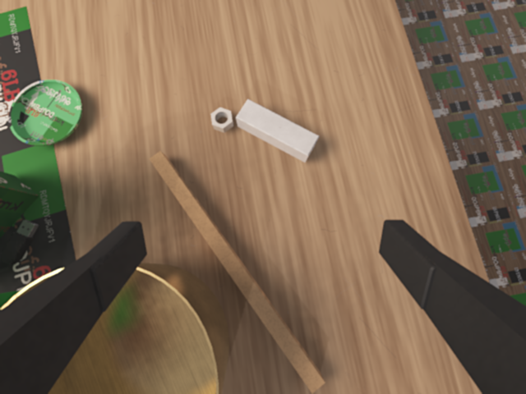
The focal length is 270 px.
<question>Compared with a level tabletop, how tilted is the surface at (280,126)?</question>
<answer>~0°</answer>
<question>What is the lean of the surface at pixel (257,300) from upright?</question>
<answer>~90°</answer>
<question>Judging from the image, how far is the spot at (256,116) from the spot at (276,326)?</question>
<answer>~18 centimetres</answer>
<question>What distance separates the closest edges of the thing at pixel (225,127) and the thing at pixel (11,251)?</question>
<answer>~18 centimetres</answer>
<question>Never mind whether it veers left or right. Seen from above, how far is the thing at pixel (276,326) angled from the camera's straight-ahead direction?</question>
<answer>~34°</answer>
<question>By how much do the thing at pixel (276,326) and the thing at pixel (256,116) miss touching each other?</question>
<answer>~7 centimetres</answer>
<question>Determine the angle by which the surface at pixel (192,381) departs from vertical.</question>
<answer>~90°</answer>
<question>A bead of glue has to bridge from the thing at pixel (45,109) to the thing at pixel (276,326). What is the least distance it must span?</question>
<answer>~8 centimetres</answer>
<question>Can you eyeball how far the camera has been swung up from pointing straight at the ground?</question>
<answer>~12°</answer>
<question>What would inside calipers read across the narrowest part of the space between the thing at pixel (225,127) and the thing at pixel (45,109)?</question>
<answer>~13 centimetres</answer>
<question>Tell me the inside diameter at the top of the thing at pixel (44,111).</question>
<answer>~7 centimetres</answer>
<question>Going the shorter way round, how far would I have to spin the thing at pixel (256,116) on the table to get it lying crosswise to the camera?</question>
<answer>~30°</answer>
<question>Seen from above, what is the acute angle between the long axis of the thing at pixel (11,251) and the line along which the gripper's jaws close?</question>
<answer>~67°</answer>
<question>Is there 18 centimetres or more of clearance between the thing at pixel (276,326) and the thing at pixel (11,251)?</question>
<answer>No</answer>
